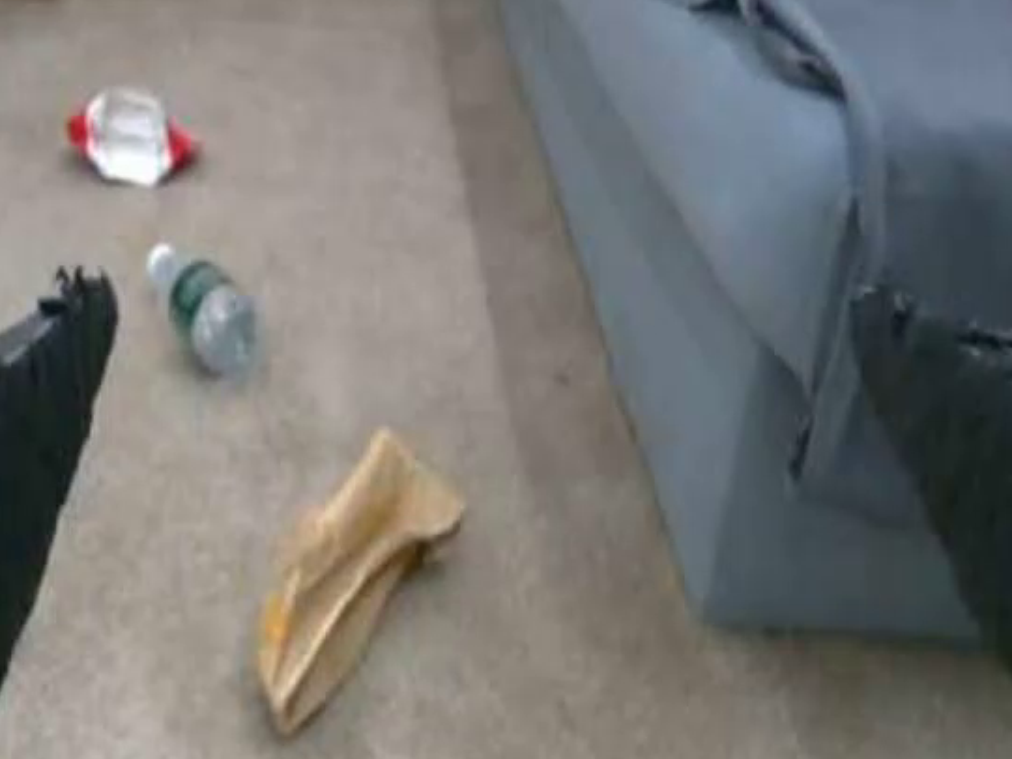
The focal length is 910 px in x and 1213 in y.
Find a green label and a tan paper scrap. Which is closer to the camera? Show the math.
Green label: at (206, 309), depth ≈ 80.2 cm
Tan paper scrap: at (346, 572), depth ≈ 61.0 cm
Compare the depths: 61.0 < 80.2
Answer: tan paper scrap
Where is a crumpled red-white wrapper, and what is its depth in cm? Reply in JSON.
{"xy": [128, 137], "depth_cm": 110.6}
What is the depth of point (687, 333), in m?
0.68
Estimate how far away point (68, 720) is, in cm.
56.9
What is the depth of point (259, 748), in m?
0.57
